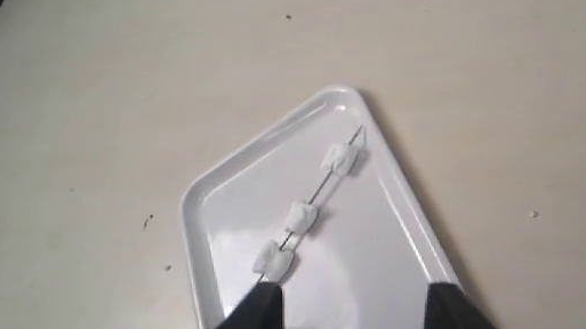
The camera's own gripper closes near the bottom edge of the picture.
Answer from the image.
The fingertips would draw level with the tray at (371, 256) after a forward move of 0.25 meters.
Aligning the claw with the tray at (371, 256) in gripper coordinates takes 0.01 meters to the right and 0.12 meters down.
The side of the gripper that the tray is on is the right.
